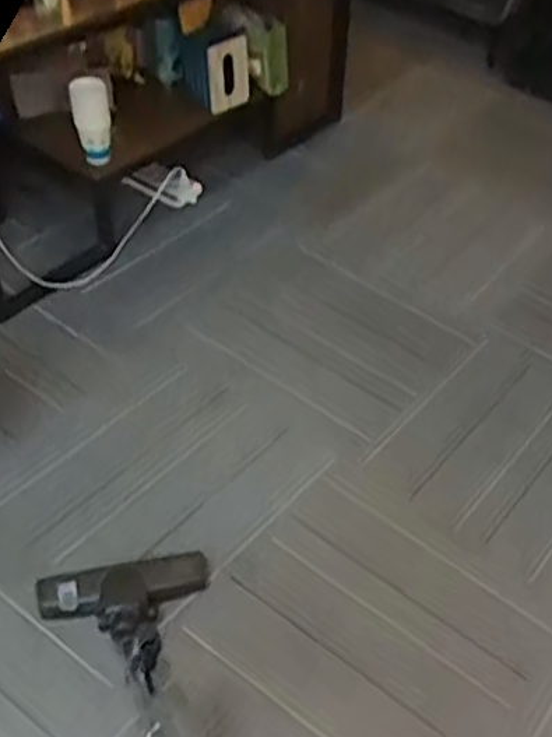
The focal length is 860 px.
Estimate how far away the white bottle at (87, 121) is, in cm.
173.0
